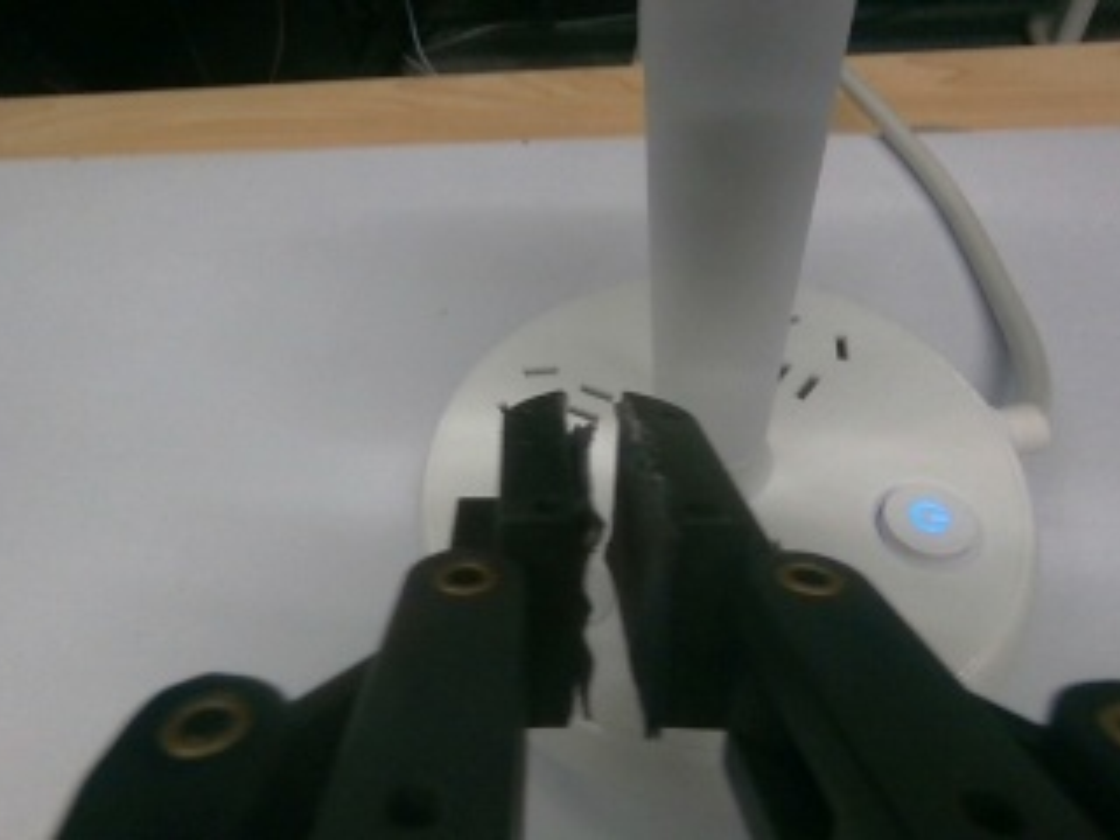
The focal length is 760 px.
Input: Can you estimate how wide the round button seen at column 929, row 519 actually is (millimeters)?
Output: 16
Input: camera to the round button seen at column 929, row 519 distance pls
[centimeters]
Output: 13.5
